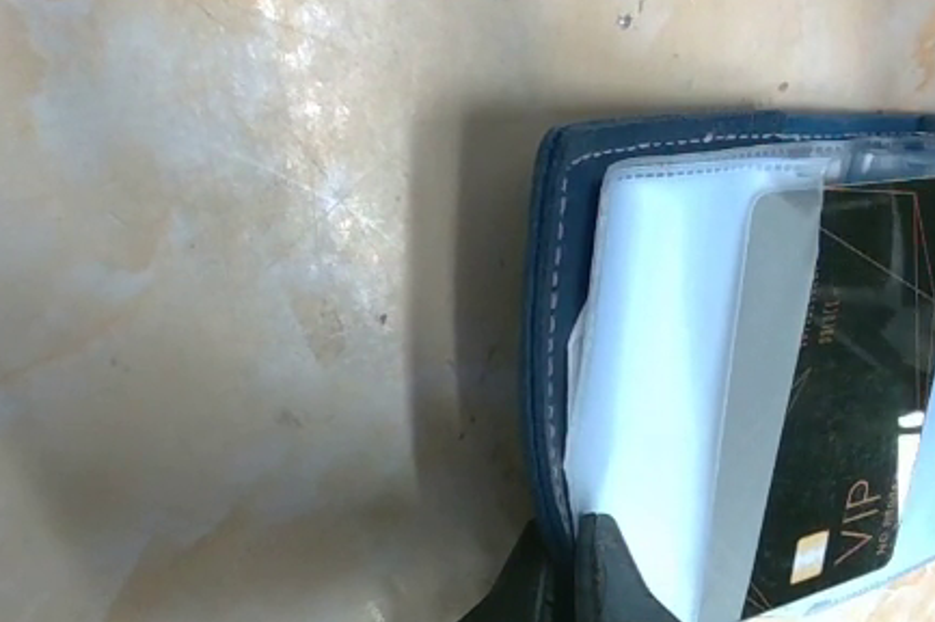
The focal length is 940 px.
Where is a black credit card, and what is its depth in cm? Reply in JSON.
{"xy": [897, 223], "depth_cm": 16.6}
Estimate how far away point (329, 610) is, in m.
0.131
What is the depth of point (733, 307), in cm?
14.9
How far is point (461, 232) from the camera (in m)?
0.121
